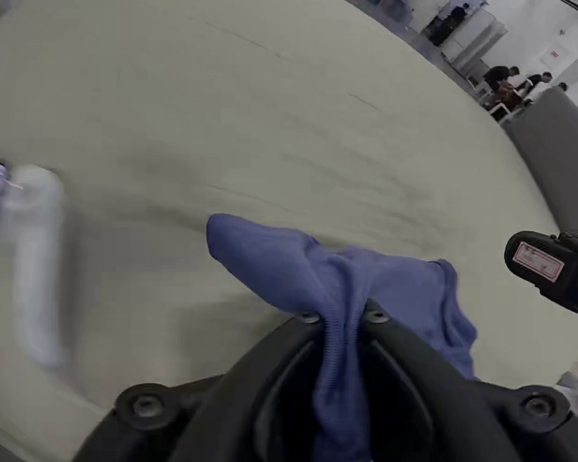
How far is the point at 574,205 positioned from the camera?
788 millimetres

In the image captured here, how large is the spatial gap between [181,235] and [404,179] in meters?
0.32

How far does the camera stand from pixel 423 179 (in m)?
0.40

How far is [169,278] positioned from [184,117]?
16.0cm

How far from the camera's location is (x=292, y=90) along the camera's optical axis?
13.47 inches

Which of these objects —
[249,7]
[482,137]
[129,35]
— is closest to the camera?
[129,35]

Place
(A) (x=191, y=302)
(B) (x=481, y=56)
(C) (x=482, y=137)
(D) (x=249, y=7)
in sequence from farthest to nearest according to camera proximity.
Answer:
(B) (x=481, y=56) > (C) (x=482, y=137) > (D) (x=249, y=7) > (A) (x=191, y=302)

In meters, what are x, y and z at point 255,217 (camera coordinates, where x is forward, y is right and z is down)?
(0.236, -0.030, -0.011)

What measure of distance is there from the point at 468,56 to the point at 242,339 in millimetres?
7362

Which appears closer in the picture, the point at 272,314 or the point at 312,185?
the point at 272,314

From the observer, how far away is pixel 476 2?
378.3 cm

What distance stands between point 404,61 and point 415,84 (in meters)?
0.19

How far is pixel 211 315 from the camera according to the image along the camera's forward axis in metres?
0.19

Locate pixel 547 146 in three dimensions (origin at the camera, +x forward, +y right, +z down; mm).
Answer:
(952, 1459, -422)

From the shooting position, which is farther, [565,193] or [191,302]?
[565,193]

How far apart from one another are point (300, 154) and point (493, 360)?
1.310 feet

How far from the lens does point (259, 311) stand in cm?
20.4

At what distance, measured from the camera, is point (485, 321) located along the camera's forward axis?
0.31m

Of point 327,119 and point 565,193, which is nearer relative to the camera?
point 327,119

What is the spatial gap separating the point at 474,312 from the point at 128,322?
402mm

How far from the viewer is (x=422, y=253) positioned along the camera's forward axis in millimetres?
313

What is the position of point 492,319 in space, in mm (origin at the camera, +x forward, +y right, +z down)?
(318, 303, 156)

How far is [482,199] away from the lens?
495 millimetres
